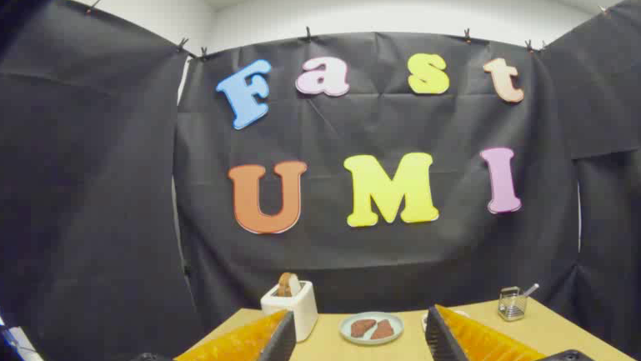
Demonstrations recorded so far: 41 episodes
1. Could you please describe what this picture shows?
A gripper's orange fingers reach towards a light wooden table holding a white toaster with bread, a plate of brown food and a small wire basket, with colourful letters spelling "Fast UMI" on a black backdrop behind.
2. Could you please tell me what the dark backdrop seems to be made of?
It seems to be made of black fabric.
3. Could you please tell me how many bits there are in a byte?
Eight bits
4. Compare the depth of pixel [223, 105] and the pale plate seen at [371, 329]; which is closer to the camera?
The pale plate seen at [371, 329].
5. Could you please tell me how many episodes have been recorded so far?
So far, 41 episodes have been recorded.
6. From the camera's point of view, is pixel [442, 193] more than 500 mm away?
Yep.
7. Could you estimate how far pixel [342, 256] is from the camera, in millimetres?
About 970 mm.
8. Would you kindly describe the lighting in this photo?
Bright and fairly even
